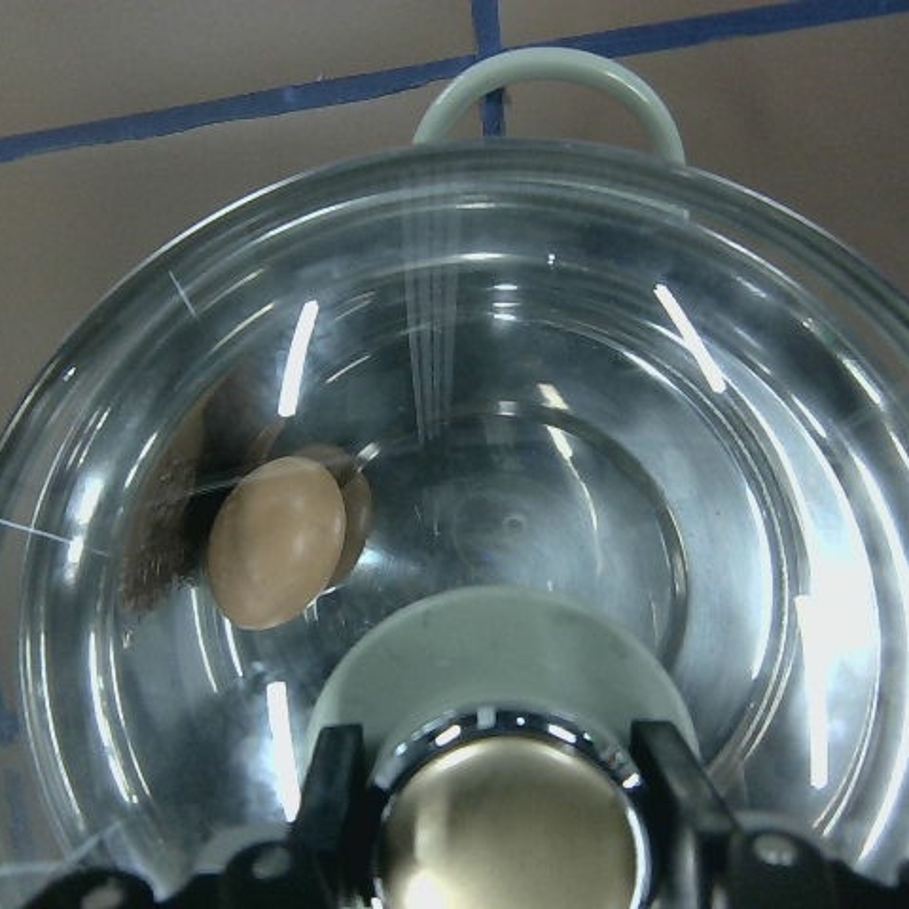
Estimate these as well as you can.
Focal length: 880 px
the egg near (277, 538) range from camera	28.0 cm
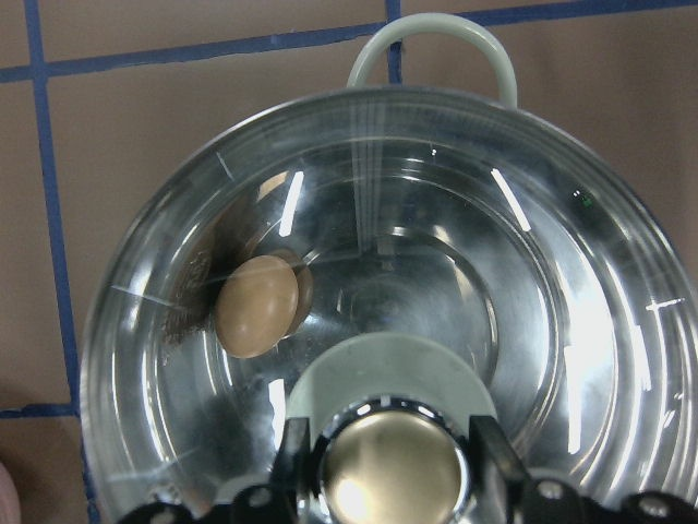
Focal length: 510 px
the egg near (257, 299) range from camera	26.9 cm
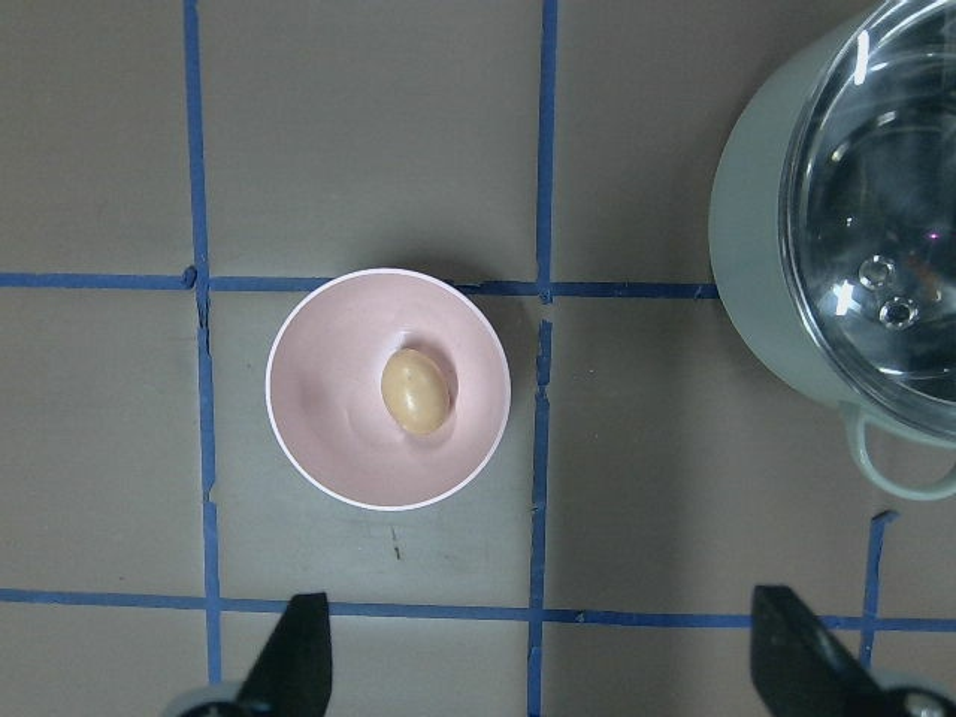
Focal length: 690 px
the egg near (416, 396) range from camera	44.9 cm
